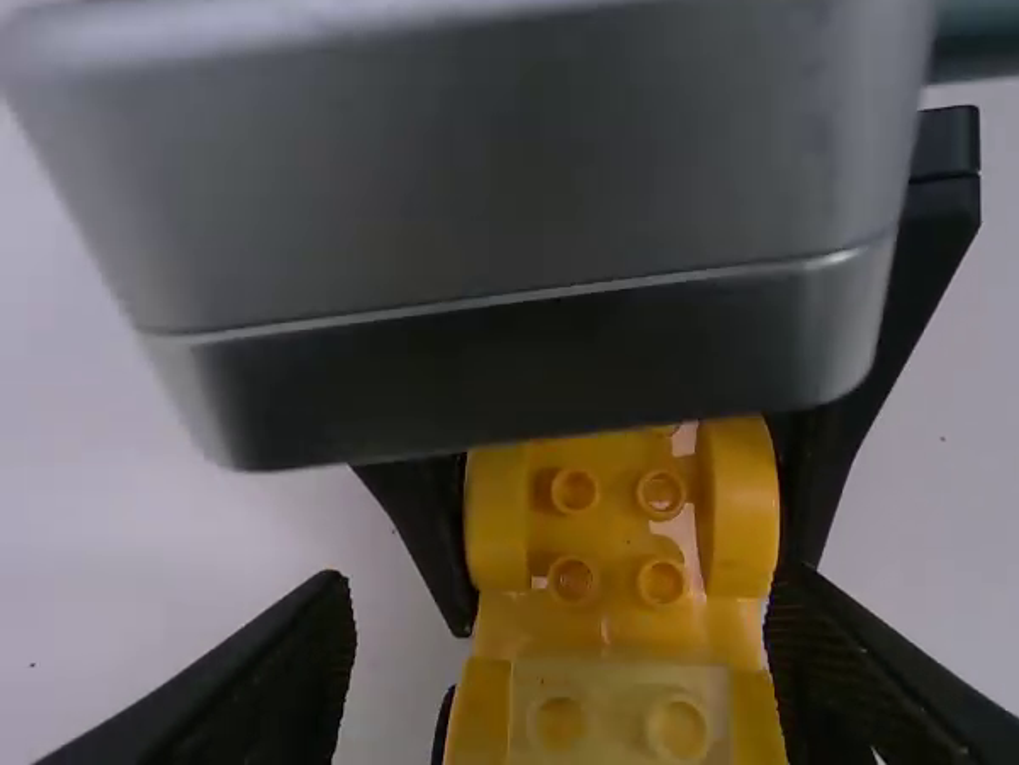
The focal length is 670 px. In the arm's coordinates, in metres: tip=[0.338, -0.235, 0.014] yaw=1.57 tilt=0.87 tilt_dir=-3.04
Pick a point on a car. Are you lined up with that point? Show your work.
Car: at (613, 623)
Going straight down, the gripper lands at: (575, 612)
Gap right in the picture ≈ 0.006 m
Gap up in the picture ≈ -0.002 m
Picture right, in the arm's axes = (cos(yaw), sin(yaw)) = (cos(1.57), sin(1.57)) = (0.001, 1.000)
Picture up, in the arm's axes = (-sin(yaw), cos(yaw)) = (-1.000, 0.001)
Move = gap right * picture right + gap up * picture up = 0.006 * (0.001, 1.000) + (-0.002) * (-1.000, 0.001) = (0.002, 0.006) m
Goal = tip + move = (0.338, -0.235) + (0.002, 0.006) = (0.340, -0.229) m
Distance to move = sqrt(0.002^2 + 0.006^2) = 0.006 m
Lined up (within 0.02 m)? 0.006 < 0.02, so yes
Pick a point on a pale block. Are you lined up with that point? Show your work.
Pale block: at (620, 714)
Going straight down, the gripper lands at: (575, 612)
Gap right in the picture ≈ 0.007 m
Gap up in the picture ≈ -0.015 m
Picture right, in the arm's axes = (cos(yaw), sin(yaw)) = (cos(1.57), sin(1.57)) = (0.001, 1.000)
Picture up, in the arm's axes = (-sin(yaw), cos(yaw)) = (-1.000, 0.001)
Move = gap right * picture right + gap up * picture up = 0.007 * (0.001, 1.000) + (-0.015) * (-1.000, 0.001) = (0.015, 0.007) m
Goal = tip + move = (0.338, -0.235) + (0.015, 0.007) = (0.353, -0.228) m
Distance to move = sqrt(0.015^2 + 0.007^2) = 0.017 m
Lined up (within 0.02 m)? 0.017 < 0.02, so yes
